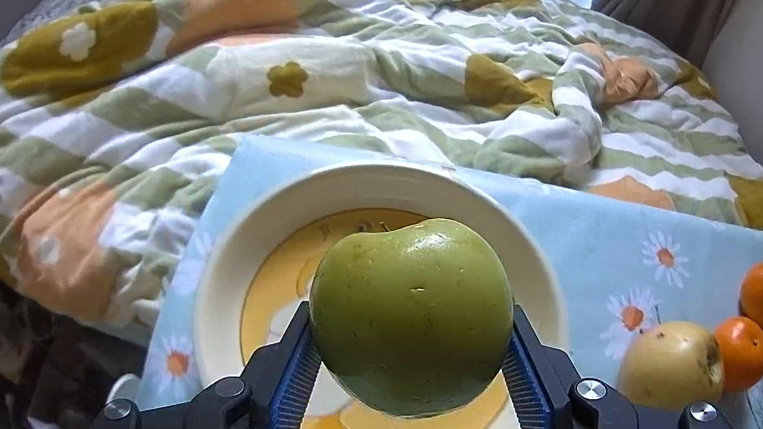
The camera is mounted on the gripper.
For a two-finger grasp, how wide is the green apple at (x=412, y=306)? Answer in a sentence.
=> I'd say 0.049m.
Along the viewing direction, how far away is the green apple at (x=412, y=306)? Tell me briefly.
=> About 0.084m from the camera.
